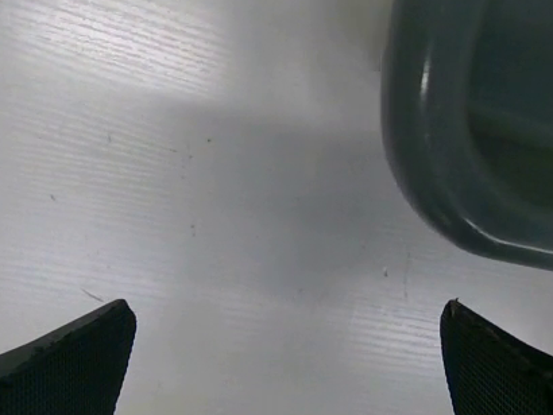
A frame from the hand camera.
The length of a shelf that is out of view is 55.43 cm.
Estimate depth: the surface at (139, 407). 0.317 metres
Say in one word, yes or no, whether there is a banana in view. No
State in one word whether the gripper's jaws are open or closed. Open
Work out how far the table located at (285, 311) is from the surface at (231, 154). 0.096 metres
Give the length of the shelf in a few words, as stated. 55.43 cm
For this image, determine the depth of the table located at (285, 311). 0.304 metres
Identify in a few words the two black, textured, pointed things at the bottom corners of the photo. The gripper's fingers
